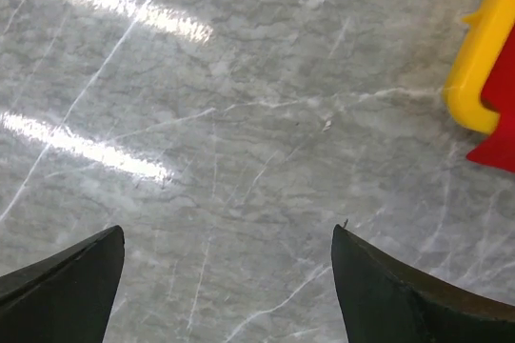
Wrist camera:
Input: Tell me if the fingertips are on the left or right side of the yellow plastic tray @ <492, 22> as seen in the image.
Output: Left.
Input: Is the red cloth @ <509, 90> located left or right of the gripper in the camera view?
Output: Right.
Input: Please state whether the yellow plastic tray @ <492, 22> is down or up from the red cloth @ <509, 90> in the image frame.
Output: Up.
